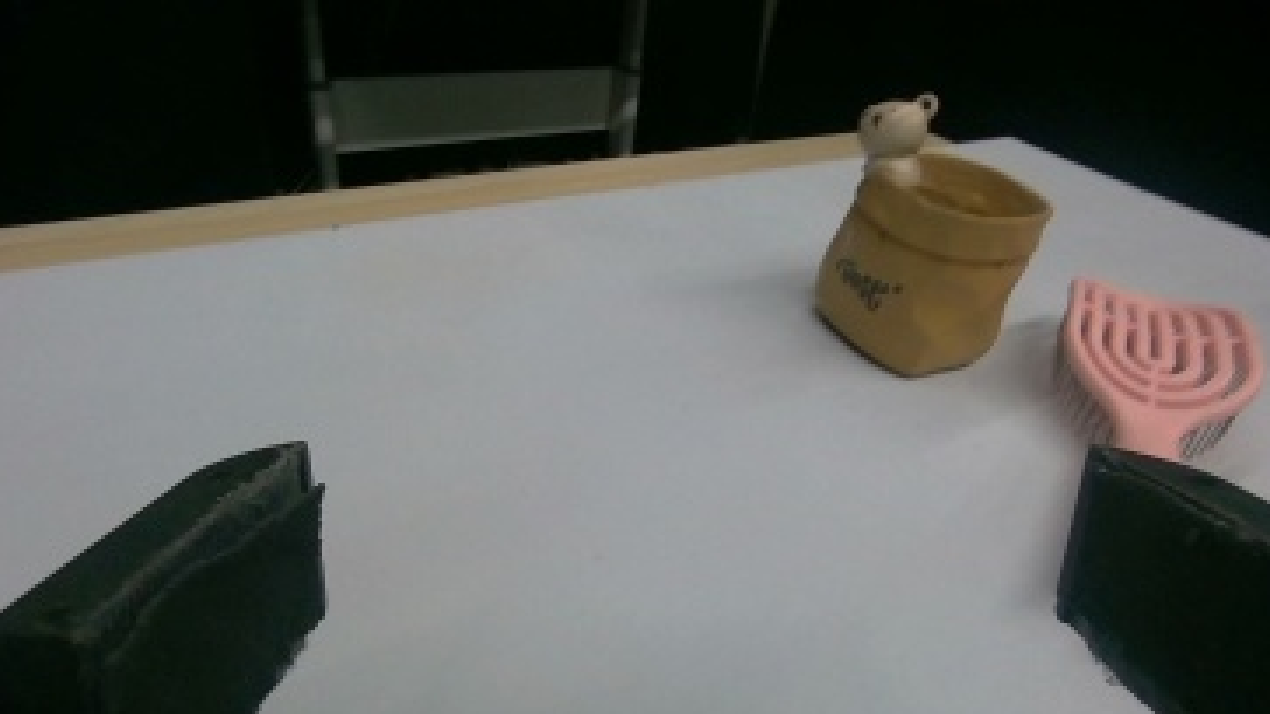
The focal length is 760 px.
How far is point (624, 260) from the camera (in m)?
0.398
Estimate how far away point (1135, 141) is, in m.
0.797
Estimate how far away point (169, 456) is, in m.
0.250
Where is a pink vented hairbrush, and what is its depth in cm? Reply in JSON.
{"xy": [1159, 369], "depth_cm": 30.9}
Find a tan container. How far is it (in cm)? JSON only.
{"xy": [935, 243], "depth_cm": 30.0}
